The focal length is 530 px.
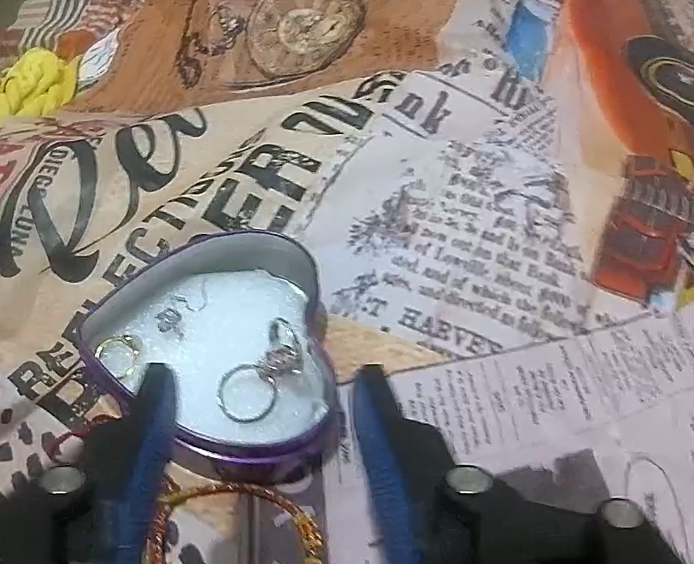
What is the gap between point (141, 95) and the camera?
0.521m

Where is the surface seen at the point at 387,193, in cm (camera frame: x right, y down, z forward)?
(2.2, -4.7, 28.1)

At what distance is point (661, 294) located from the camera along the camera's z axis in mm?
242

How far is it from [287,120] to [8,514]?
281 mm

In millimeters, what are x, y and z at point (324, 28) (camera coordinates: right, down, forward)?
(-17, -262, 503)

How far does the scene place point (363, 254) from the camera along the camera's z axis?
25.9 cm

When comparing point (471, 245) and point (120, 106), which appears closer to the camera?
point (471, 245)

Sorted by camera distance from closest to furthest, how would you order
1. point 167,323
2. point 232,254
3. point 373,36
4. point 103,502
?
point 103,502 < point 167,323 < point 232,254 < point 373,36

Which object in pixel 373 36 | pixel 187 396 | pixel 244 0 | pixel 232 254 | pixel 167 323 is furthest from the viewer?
pixel 244 0

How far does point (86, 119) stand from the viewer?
44.5 centimetres

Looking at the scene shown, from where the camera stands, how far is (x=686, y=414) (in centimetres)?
19.8

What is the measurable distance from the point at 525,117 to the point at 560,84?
13.4 centimetres

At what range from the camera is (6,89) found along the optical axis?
1.590ft

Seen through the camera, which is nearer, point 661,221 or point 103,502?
point 103,502

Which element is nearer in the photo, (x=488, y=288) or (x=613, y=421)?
(x=613, y=421)

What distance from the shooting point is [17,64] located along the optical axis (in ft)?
1.764

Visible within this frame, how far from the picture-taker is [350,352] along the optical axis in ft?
0.739

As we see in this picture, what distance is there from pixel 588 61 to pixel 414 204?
360 millimetres

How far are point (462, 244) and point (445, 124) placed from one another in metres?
0.128

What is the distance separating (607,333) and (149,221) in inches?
9.37

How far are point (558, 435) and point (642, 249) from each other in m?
0.124

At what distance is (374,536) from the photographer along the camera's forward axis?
17.2 cm

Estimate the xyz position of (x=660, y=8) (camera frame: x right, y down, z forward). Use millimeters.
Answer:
(399, -315, 497)
